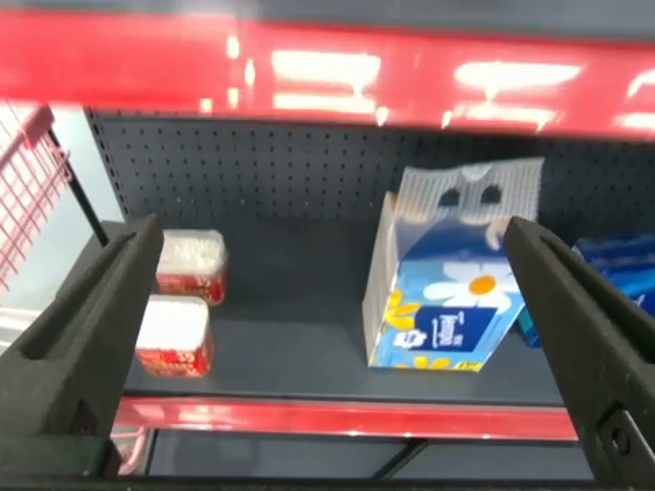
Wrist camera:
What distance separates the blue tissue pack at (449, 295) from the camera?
43.2 centimetres
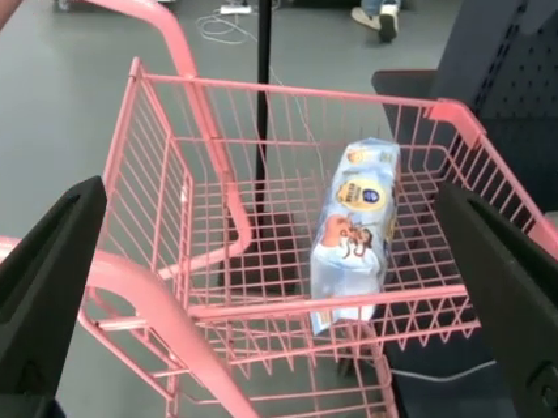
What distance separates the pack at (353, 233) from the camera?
46.7 centimetres
